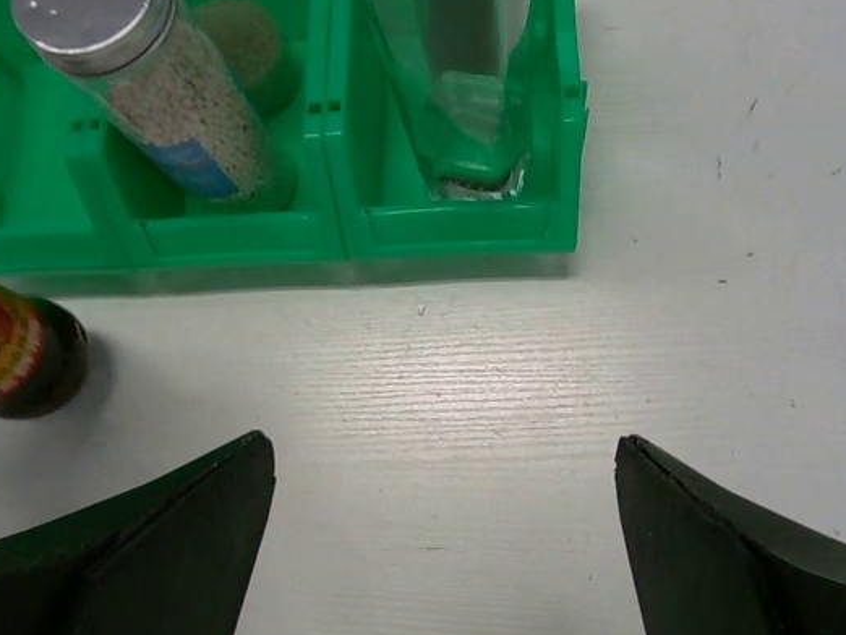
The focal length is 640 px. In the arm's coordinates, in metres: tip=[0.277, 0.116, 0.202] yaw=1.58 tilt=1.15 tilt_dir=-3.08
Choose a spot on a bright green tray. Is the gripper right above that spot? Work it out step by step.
Bright green tray: pixel (54, 195)
Spot straight below the gripper: (500, 501)
Error right in the image ≈ -0.279 m
Error up in the image ≈ 0.188 m
Image right, in the arm's axes = (cos(yaw), sin(yaw)) = (cos(1.58), sin(1.58)) = (-0.009, 1.000)
Image up, in the arm's axes = (-sin(yaw), cos(yaw)) = (-1.000, -0.009)
Move = error right × image right + error up × image up = -0.279 × (-0.009, 1.000) + 0.188 × (-1.000, -0.009) = (-0.185, -0.281) m
Goal = tip + move = (0.277, 0.116) + (-0.185, -0.281) = (0.092, -0.165) m
Distance to move = √((-0.185)² + (-0.281)²) = 0.336 m
Lined up (within 0.02 m)? 0.336 ≥ 0.02, so no
